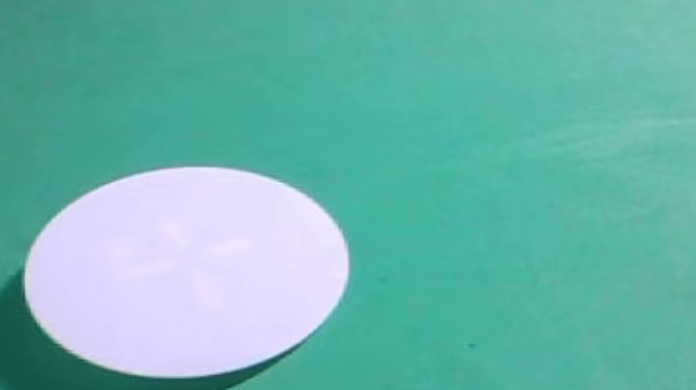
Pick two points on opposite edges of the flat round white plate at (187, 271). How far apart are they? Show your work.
Actual size ~ 11.9 cm
Opposite edges: (24, 272), (348, 272)
Size in pixels = 348 - 24 = 324 px
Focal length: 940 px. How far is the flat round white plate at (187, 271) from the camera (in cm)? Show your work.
Depth = focal length * actual size / size in pixels = 940 * 11.9 / 324 = 34.5 cm
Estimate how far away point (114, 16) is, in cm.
55.1
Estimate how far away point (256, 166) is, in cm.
40.9
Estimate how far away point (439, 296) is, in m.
0.329
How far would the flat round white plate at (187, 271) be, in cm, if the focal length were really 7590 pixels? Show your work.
Depth = focal length * actual size / size in pixels = 7590 * 11.9 / 324 = 278.8 cm
